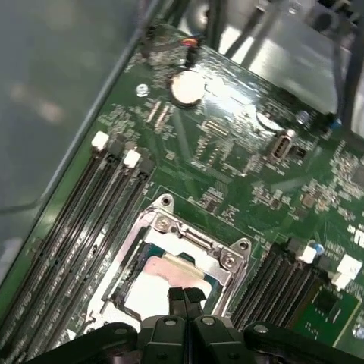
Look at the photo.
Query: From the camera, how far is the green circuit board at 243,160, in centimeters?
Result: About 18.9 cm.
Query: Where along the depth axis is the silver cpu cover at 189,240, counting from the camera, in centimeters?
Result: About 18.2 cm.
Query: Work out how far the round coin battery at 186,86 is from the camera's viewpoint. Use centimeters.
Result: About 18.1 cm.
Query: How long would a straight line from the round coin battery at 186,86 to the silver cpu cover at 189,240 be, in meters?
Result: About 0.092 m.
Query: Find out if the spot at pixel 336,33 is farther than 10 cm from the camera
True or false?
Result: True.
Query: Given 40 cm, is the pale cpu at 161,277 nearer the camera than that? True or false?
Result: True.
